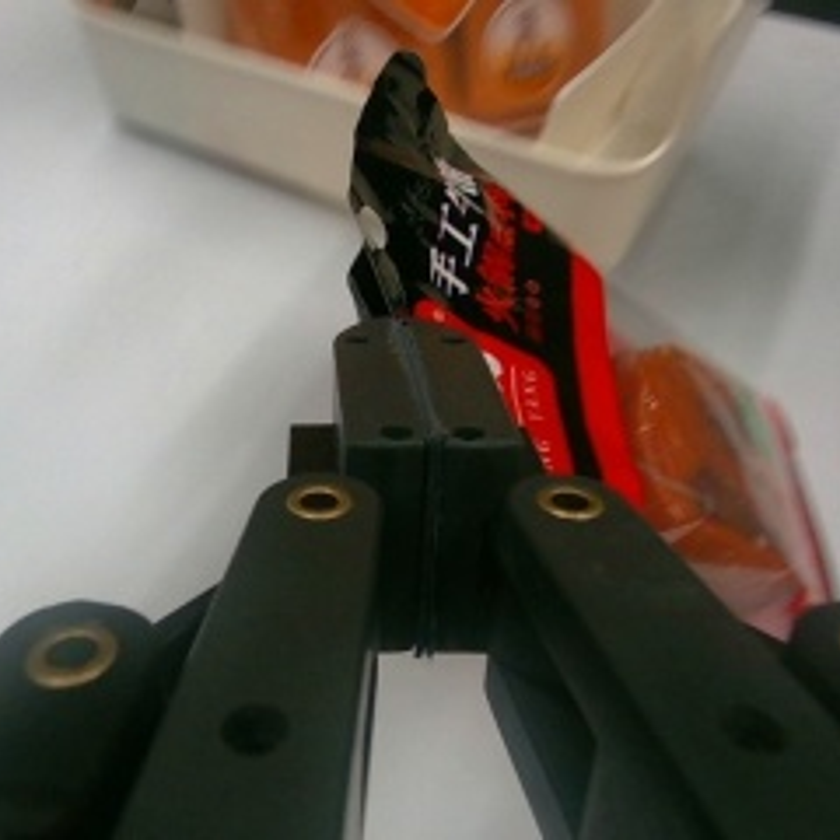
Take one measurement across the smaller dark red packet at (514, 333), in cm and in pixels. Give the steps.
Actual span ≈ 8.2 cm
Edges: (354, 145), (638, 478)
Span in pixels = √((638 - 354)² + (478 - 145)²) = 438 px
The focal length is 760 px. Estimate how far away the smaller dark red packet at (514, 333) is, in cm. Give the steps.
Distance from the camera = focal length · actual span / span in pixels = 760 · 8.2 / 438 = 14.2 cm
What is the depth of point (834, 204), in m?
0.291
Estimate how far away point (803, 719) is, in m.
0.050
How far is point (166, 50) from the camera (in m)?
0.257
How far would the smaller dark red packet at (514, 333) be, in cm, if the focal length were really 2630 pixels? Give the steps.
Distance from the camera = focal length · actual span / span in pixels = 2630 · 8.2 / 438 = 49.2 cm
